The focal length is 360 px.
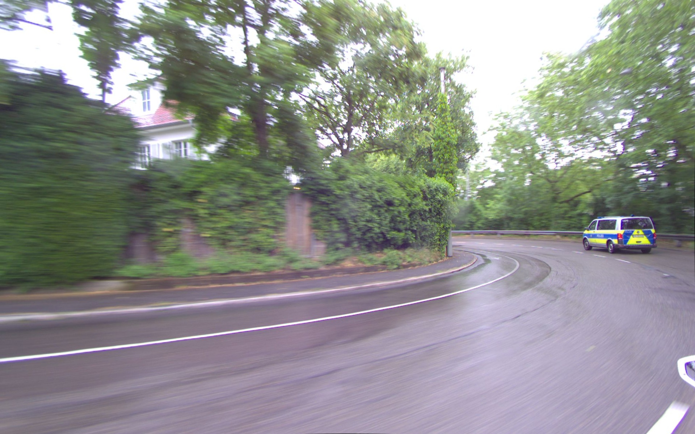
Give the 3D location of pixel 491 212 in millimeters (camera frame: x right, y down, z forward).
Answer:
(18862, -918, 47457)

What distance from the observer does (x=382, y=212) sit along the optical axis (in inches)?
519

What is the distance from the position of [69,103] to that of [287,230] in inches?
222

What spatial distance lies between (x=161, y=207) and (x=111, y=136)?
193 centimetres

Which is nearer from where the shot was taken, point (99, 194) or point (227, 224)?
point (99, 194)

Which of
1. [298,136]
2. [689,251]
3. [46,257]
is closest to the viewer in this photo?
[46,257]

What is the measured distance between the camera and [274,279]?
9214mm

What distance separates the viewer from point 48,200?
21.6 ft

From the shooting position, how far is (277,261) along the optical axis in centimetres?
946

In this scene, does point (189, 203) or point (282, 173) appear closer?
point (189, 203)

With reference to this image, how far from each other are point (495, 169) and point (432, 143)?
32.1m

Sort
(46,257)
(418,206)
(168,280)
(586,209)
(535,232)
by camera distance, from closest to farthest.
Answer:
(46,257), (168,280), (418,206), (586,209), (535,232)

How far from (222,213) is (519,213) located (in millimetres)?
37570

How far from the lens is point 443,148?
1882 centimetres

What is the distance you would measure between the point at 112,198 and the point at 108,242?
866 mm

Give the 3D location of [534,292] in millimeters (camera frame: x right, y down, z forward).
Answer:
(4437, 1675, 8595)

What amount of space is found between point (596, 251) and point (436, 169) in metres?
9.92

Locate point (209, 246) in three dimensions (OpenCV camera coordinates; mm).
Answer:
(-3552, 645, 8964)

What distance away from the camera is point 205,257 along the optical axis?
8.71 meters

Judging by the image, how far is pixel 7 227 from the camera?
6385 mm

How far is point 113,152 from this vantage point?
718 cm

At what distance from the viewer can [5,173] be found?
248 inches

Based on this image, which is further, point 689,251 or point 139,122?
point 689,251
